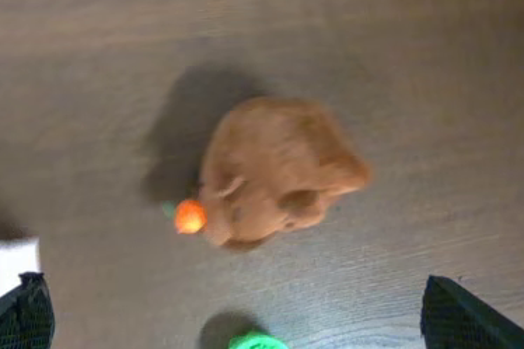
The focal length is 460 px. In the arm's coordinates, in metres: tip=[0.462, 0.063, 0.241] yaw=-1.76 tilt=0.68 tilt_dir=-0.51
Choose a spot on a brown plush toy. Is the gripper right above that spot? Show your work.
Brown plush toy: pixel (280, 164)
Going straight down, the gripper lands at: (144, 254)
Error right in the picture ≈ 0.080 m
Error up in the picture ≈ 0.058 m
Picture right, in the arm's axes = (cos(yaw), sin(yaw)) = (cos(-1.76), sin(-1.76)) = (-0.188, -0.982)
Picture up, in the arm's axes = (-sin(yaw), cos(yaw)) = (0.982, -0.188)
Move = error right * picture right + error up * picture up = 0.080 * (-0.188, -0.982) + 0.058 * (0.982, -0.188) = (0.042, -0.089) m
Target = tip + move = (0.462, 0.063) + (0.042, -0.089) = (0.504, -0.026) m
Length of the move = sqrt(0.042^2 + (-0.089)^2) = 0.098 m
Lined up (within 0.02 m)? 0.098 >= 0.02, so no
